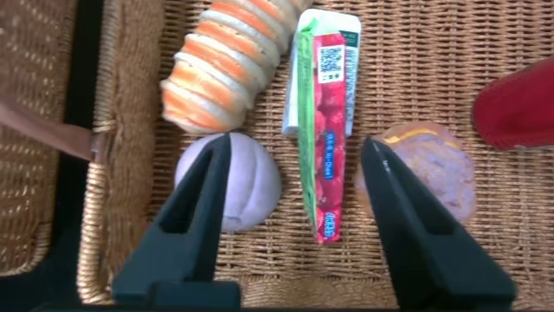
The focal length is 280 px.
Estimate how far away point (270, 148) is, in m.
0.222
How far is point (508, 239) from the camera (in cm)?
21.9
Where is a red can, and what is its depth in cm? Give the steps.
Position in the image: (514, 102)
Edge pixels: (513, 74), (513, 148)
Apparent size = 148 - 74 = 74 px
Physical size ~ 5.2 cm
Distance from the camera = focal length * physical size / apparent size = 280 * 5.2 / 74 = 19.7 cm
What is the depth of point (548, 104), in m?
0.162
